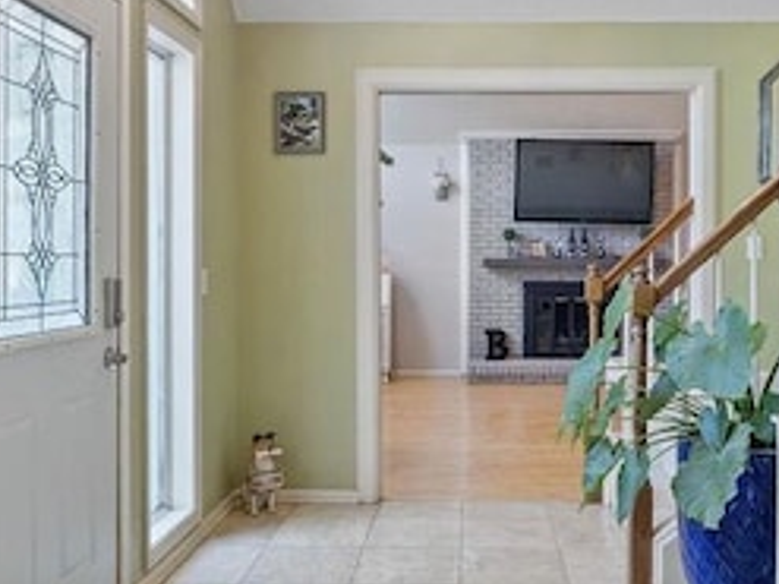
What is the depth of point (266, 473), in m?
4.090
